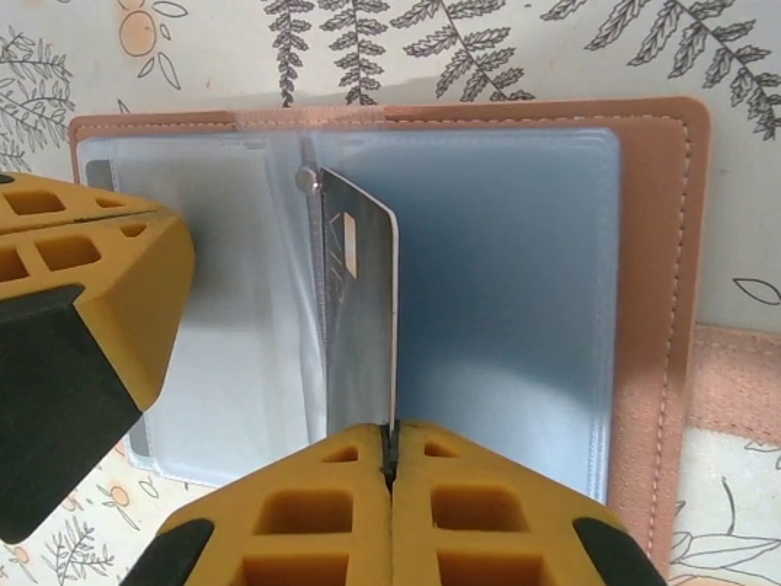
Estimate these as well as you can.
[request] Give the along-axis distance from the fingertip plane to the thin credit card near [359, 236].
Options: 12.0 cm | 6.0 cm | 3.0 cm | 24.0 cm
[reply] 3.0 cm
